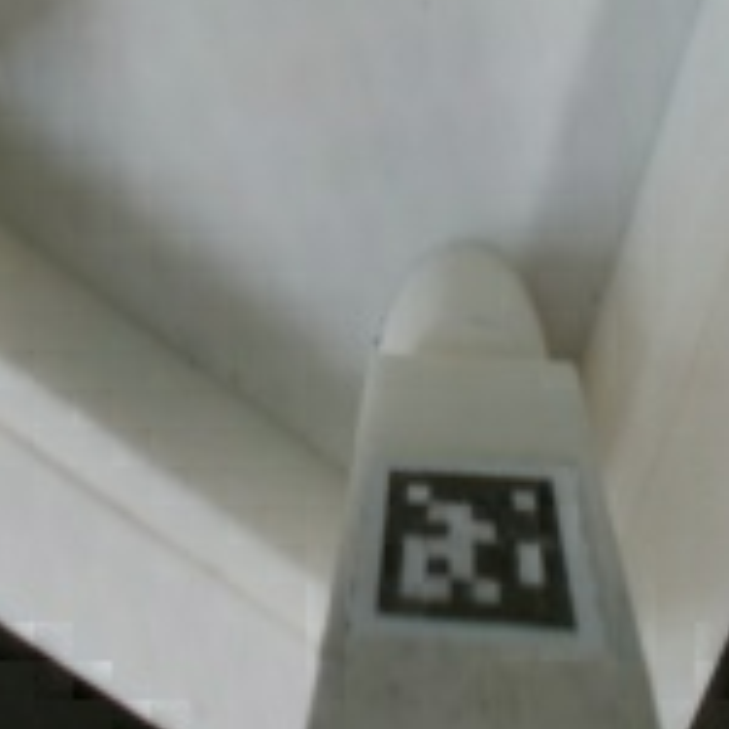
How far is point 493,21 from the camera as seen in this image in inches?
5.17

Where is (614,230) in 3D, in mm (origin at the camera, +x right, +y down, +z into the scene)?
(45, -13, 137)

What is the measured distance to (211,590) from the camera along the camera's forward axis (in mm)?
128

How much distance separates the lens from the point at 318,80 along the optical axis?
0.14 meters

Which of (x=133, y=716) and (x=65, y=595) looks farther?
(x=133, y=716)

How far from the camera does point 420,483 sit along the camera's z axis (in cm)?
9.3

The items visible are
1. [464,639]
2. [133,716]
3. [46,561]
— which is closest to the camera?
[464,639]

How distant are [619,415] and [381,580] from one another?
55 millimetres

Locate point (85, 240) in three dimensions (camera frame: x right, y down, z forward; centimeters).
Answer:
(-5.1, -1.3, 14.3)

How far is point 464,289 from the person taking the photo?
128mm

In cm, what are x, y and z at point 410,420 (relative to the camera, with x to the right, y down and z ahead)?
(0.6, 0.4, 10.3)

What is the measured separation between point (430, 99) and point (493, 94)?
0.01m

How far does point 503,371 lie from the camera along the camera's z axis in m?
0.11

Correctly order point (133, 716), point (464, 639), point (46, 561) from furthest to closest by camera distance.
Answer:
point (133, 716)
point (46, 561)
point (464, 639)

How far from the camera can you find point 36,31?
136 mm

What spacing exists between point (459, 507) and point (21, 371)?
0.07 metres

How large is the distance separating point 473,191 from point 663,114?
3.3cm

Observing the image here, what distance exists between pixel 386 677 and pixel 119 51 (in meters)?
0.09

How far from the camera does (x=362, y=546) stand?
8.5 cm

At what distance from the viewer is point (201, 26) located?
0.14 meters

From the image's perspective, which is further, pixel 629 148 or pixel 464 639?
pixel 629 148

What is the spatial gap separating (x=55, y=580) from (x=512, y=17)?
93mm

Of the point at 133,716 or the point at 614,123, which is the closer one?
the point at 614,123
